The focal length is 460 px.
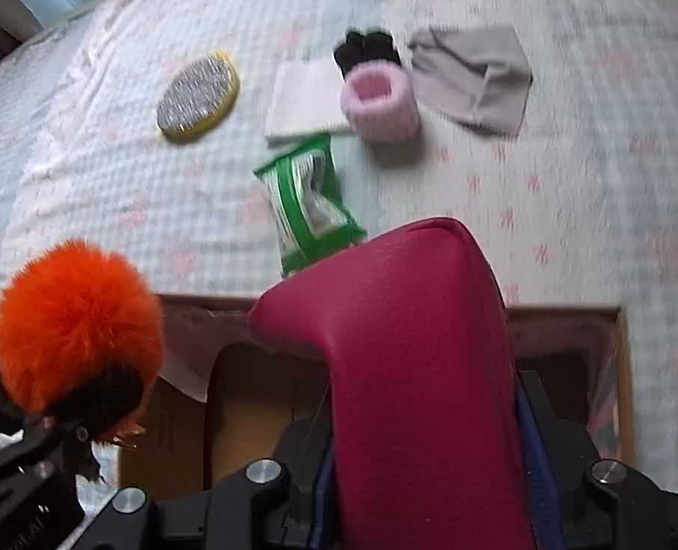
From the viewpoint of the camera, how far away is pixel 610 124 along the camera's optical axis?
0.32 m

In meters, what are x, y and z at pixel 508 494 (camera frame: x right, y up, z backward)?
(0.032, -0.044, -0.079)

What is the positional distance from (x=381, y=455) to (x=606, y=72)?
0.40 meters

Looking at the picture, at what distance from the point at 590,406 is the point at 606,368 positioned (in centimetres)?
5.2

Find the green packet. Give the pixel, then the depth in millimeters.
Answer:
(308, 203), 352 millimeters

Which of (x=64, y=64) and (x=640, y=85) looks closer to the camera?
(x=640, y=85)

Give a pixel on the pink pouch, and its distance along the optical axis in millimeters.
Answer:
[424,408], 90 millimeters

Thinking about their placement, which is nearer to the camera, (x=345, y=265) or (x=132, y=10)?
(x=345, y=265)

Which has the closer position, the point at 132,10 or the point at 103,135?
the point at 103,135

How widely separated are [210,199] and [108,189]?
0.17 m

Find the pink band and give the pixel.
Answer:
[375,102]

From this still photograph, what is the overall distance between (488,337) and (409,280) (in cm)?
2.3

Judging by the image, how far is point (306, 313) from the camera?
113 mm

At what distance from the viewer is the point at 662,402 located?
0.807 ft

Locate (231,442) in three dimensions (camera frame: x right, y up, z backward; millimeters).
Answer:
(-89, -131, -341)

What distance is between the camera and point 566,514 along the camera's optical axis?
6.2 centimetres

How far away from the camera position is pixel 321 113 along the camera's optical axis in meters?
0.41

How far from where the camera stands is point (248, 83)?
0.46 metres

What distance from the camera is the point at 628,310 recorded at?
0.903 feet

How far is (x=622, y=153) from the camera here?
306mm
